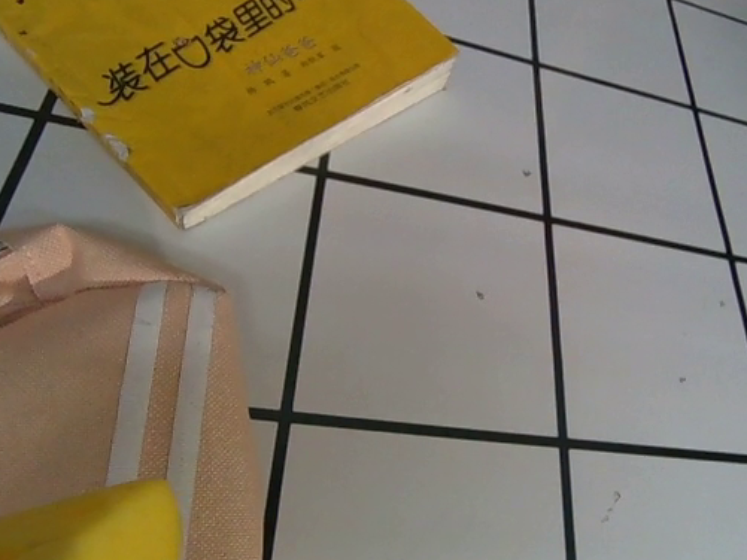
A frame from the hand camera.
<question>Someone says the pink fabric pouch is farther from the camera than the flat yellow book. Are they right?</question>
<answer>no</answer>
<question>When handing tools across in bottom-to-top image order, which of the pink fabric pouch or the flat yellow book passes over first?</question>
<answer>the pink fabric pouch</answer>
<question>For a time-of-flight sensor at the lens, would the pink fabric pouch or the flat yellow book return its echo earlier? Answer the pink fabric pouch or the flat yellow book.</question>
<answer>the pink fabric pouch</answer>
<question>If the image were rotated by four quarter turns, would the flat yellow book sit on the left or right?</question>
<answer>left</answer>
